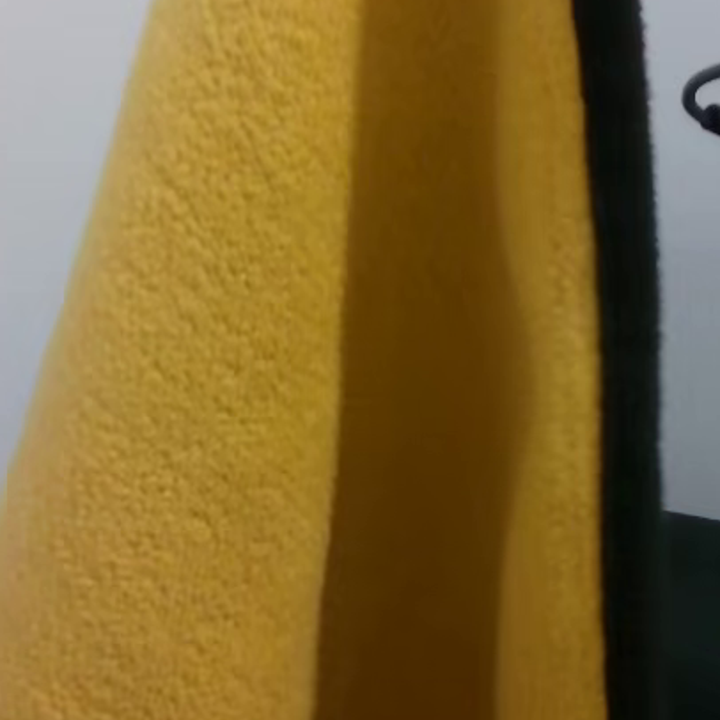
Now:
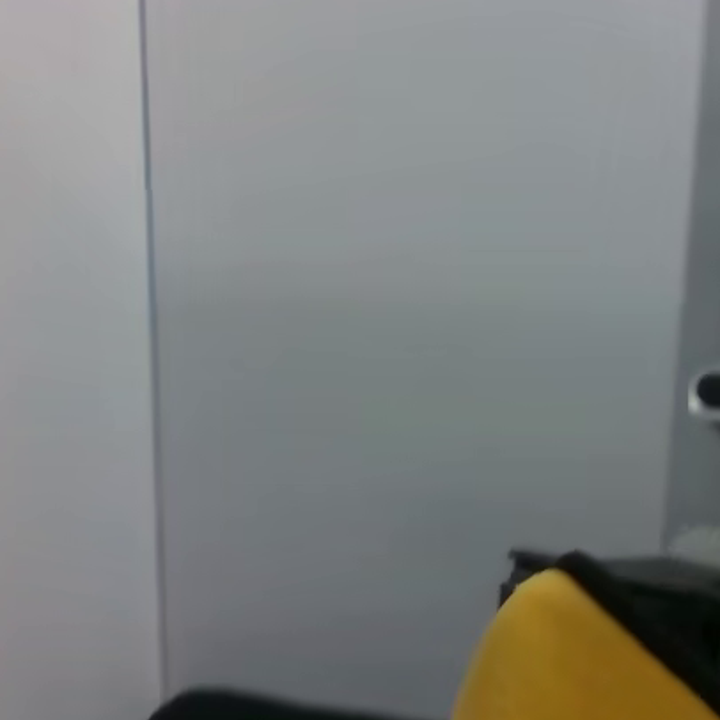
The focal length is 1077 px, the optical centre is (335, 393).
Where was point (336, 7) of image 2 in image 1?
out of view
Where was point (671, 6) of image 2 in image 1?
out of view
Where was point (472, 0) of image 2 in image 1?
out of view
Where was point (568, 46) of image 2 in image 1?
out of view
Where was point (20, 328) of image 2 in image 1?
out of view
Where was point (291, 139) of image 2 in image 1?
out of view
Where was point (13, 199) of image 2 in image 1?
out of view
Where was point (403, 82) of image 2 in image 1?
out of view
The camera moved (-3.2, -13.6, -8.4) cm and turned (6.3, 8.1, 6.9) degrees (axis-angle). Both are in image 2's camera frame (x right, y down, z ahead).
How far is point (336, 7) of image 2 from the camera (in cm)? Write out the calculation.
In image 1: out of view, so can't triangulate
Estimated depth ≈ 74.5 cm
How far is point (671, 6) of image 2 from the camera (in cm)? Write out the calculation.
In image 1: out of view, so can't triangulate
Estimated depth ≈ 71.2 cm
